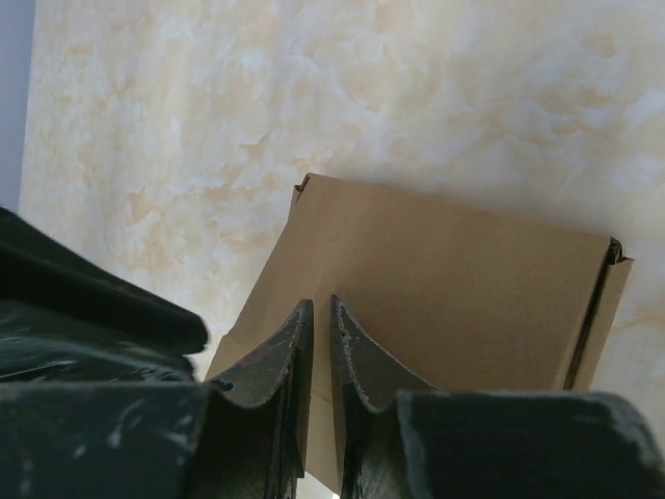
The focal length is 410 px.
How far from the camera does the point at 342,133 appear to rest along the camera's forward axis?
210mm

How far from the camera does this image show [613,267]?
0.120m

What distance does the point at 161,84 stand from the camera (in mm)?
320

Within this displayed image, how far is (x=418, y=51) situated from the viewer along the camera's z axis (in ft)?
0.604

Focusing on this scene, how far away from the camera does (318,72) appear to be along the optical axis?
0.220m

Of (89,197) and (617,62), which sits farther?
(89,197)

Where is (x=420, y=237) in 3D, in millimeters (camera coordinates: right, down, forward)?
(32, -6, 149)

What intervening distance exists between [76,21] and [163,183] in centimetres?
26.1

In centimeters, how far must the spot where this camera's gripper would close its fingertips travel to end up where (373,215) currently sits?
4.3

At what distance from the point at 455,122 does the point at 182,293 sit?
0.224m

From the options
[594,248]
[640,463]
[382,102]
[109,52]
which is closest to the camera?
[640,463]

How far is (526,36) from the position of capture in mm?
156

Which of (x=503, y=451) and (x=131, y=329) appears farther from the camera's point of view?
(x=131, y=329)

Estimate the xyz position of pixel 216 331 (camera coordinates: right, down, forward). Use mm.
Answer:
(-78, 53, 274)

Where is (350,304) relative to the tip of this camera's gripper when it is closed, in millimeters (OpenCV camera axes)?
(11, -1, 6)

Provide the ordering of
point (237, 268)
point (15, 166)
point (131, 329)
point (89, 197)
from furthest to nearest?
point (15, 166), point (89, 197), point (237, 268), point (131, 329)

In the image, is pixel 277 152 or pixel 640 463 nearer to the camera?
pixel 640 463

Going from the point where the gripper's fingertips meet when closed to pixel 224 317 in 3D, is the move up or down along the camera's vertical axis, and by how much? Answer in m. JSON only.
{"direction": "down", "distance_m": 0.023}

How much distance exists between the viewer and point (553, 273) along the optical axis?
12.3 cm

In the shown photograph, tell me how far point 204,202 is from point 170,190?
0.045 meters

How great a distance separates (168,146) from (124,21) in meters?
0.147

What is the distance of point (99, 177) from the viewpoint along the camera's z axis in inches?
15.31

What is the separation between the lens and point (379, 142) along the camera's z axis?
0.644ft

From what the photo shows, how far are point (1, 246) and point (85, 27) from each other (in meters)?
0.400

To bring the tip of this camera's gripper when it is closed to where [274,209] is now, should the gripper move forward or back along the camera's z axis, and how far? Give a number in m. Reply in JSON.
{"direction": "forward", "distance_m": 0.091}

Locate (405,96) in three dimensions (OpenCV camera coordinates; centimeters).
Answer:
(3.4, -7.2, 18.8)

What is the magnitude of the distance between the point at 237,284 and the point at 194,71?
0.159m
